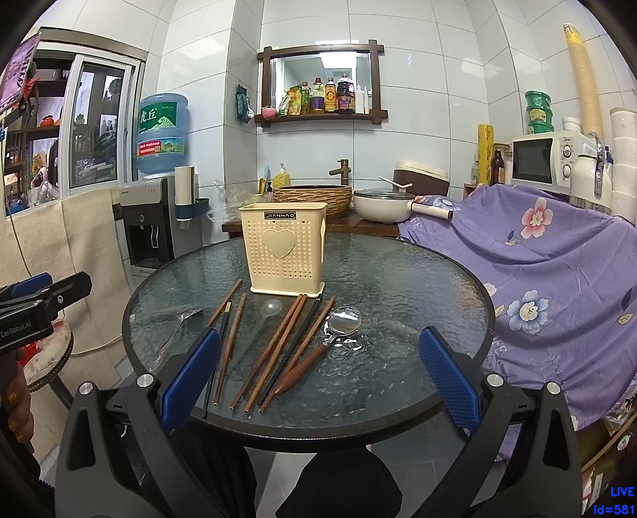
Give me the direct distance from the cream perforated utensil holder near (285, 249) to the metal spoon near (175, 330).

About 22.4 centimetres

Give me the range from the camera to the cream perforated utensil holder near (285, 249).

About 40.7 centimetres

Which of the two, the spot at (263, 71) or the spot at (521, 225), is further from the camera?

The spot at (263, 71)

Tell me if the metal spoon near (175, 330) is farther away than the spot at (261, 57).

No

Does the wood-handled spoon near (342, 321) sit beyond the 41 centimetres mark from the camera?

No

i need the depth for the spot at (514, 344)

About 49.0 centimetres

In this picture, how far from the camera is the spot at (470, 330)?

About 30.7 centimetres

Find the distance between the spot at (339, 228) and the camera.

About 100.0 centimetres

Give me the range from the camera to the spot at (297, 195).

About 102.3 centimetres

